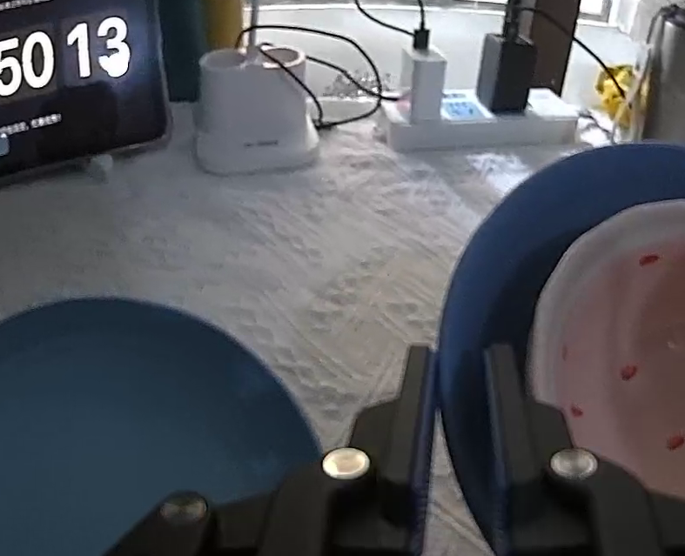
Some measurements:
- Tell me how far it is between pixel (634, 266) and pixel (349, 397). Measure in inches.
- 5.9 inches
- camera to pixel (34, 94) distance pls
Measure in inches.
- 14.3 inches
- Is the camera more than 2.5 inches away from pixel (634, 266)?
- yes
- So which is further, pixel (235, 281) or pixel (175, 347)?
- pixel (235, 281)
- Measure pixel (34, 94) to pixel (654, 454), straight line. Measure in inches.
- 18.1 inches
